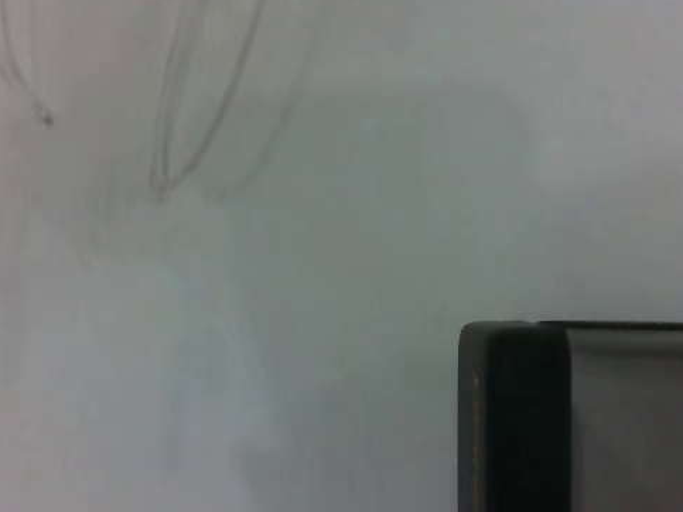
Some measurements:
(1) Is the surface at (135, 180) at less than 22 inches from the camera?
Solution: yes
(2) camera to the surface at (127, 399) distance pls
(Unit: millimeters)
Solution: 317 millimeters
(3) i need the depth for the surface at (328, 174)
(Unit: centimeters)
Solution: 28.6 centimeters
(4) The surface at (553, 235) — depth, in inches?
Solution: 10.1 inches
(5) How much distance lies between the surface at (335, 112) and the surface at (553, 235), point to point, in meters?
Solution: 0.082 meters
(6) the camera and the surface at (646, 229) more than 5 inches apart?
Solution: yes
